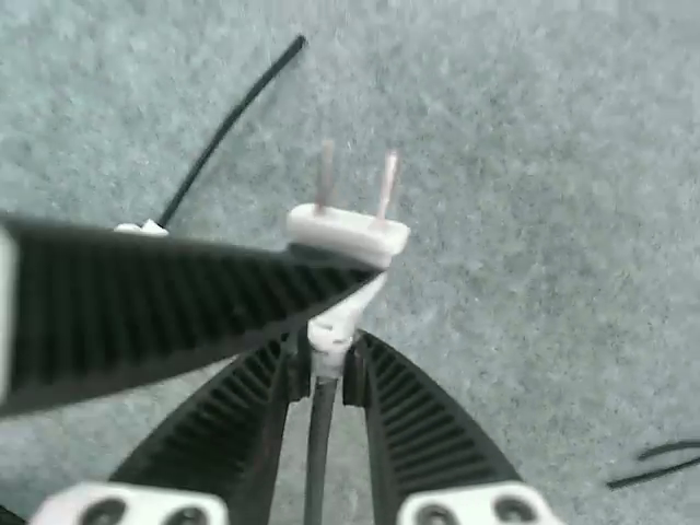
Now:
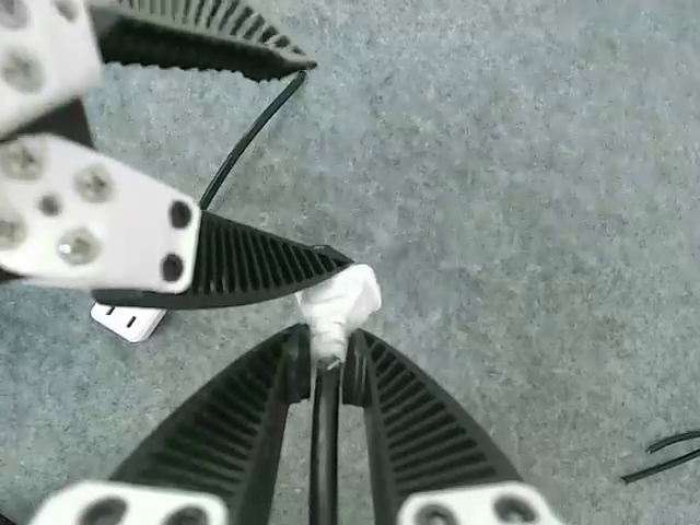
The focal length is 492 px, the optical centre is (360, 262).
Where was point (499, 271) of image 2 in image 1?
[501, 269]
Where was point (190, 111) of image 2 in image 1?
[175, 76]
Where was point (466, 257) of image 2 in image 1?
[467, 252]
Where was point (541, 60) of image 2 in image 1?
[572, 34]
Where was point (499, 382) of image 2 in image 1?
[490, 383]
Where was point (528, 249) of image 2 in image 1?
[535, 247]
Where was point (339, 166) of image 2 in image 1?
[337, 147]
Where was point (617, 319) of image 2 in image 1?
[620, 325]
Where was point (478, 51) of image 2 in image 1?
[502, 20]
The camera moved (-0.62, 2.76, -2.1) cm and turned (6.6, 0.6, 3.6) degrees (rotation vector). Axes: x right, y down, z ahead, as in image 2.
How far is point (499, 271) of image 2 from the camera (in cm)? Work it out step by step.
Same point in image 1: (501, 269)
Lens distortion: small
Without the rotation = (501, 269) rotated by (-6.6, -0.6, -3.6) degrees = (498, 317)
Parallax in y = 317 - 271 = 46 px
Pixels from centre = 317 - 262 = 55 px
Depth = (focal length * move down - pixels from centre * move ahead) / parallax = (492 * 2.76 - 55 * (-2.1)) / 46 = (1357.92 - (-115.5)) / 46 = 1473.42 / 46 = 32.0 cm
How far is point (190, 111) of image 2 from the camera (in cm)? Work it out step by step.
Same point in image 1: (175, 76)
Lens distortion: small
Without the rotation = (175, 76) rotated by (-6.6, -0.6, -3.6) degrees = (166, 149)
Parallax in y = 149 - 111 = 38 px
Pixels from centre = 149 - 262 = -113 px
Depth = (focal length * move down - pixels from centre * move ahead) / parallax = (492 * 2.76 - (-113) * (-2.1)) / 38 = (1357.92 - 237.3) / 38 = 1120.62 / 38 = 29.5 cm
